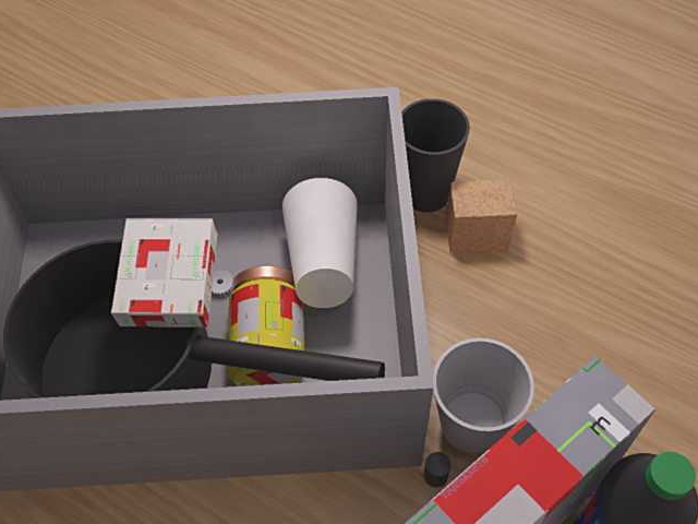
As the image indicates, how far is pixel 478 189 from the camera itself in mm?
890

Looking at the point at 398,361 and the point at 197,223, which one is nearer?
the point at 197,223

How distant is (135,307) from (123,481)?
165mm

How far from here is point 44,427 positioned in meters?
0.68

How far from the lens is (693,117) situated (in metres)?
1.02

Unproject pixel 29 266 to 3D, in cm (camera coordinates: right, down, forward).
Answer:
(-32.9, 0.5, 92.2)

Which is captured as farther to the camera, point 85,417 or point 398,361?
point 398,361

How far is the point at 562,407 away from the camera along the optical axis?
665 millimetres

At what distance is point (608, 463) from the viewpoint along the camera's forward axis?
0.69m

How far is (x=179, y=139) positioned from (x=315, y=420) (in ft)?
1.03

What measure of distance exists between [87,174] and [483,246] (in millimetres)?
405

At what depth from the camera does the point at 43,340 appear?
33.54 inches

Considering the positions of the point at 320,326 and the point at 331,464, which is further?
the point at 320,326

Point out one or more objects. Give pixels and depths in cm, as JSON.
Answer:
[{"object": "box", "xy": [480, 215], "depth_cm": 87.4}, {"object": "cup", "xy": [433, 134], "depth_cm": 92.8}]

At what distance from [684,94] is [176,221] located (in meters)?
0.61

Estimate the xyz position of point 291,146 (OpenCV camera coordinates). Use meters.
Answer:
(-0.056, -0.112, 0.869)

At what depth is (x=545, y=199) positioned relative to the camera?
96.1 cm

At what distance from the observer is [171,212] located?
94.8 cm
